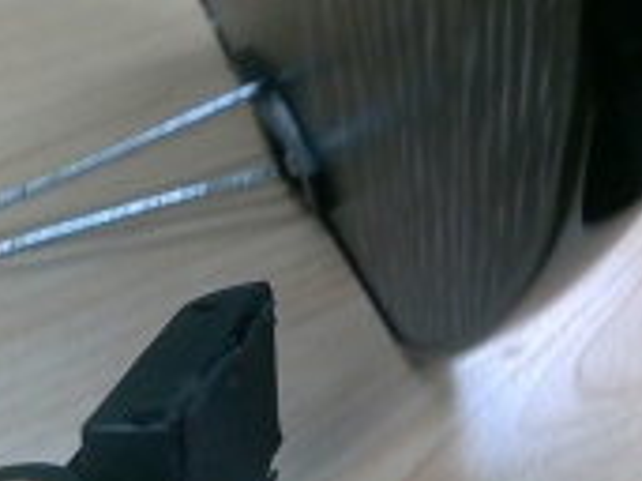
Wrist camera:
The camera is separated from pixel column 204, row 257 by 18.7 centimetres.
Weighing pixel column 9, row 182 against pixel column 54, row 332 for camera distance, the nearer is pixel column 54, row 332.
Measured point to point, pixel column 61, row 332 and pixel column 204, row 257 are 3.4 centimetres apart.
Pixel column 129, row 197 lies at roughly 19.9 centimetres from the camera.
In camera coordinates, pixel column 283, row 475 has a depth of 15.0 centimetres.
Pixel column 321, row 400 sits 16.1 centimetres from the camera.
From the lens, pixel column 61, row 332 is about 17.4 centimetres away.
